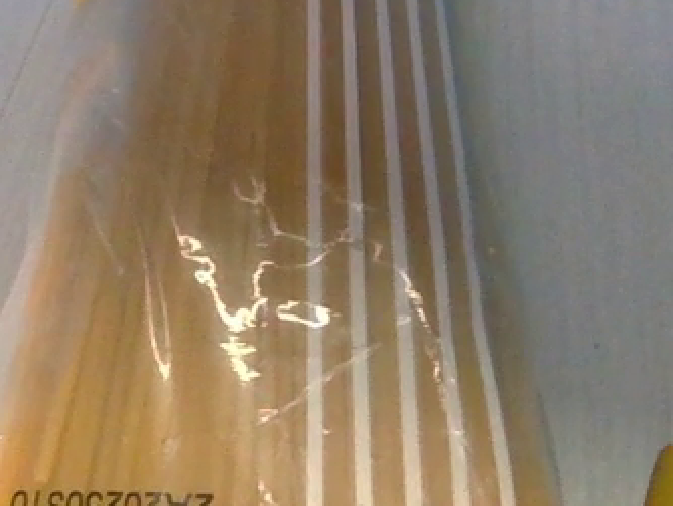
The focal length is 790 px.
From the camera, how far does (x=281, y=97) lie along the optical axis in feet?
0.42

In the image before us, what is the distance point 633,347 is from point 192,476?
0.07 meters

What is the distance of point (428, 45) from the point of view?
14.4cm

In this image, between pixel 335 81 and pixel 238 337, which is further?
pixel 335 81

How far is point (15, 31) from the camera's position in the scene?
18.1cm

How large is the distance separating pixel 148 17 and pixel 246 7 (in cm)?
1.8

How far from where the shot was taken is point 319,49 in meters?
0.13

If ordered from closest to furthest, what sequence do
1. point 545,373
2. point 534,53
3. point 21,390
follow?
point 21,390 → point 545,373 → point 534,53

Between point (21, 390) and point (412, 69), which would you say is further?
point (412, 69)

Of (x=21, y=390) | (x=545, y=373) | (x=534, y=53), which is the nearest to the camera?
(x=21, y=390)

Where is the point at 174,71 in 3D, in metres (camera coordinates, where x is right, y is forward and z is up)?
(-0.028, 0.131, 0.031)

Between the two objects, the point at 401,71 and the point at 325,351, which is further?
the point at 401,71

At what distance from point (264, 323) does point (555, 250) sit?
5.6 centimetres

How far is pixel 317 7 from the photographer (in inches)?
5.46

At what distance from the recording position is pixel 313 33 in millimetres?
136

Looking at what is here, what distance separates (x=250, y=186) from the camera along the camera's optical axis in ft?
0.39

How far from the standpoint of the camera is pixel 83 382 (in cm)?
10.5

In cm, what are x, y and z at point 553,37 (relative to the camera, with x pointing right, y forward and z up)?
(4.3, 16.0, 4.3)

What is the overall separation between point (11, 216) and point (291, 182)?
68 mm

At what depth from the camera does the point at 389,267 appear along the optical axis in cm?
11.5

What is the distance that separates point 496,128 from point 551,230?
2.3cm

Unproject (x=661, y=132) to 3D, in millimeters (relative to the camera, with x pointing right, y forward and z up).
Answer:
(58, 147, 22)

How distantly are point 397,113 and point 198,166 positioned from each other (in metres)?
0.04
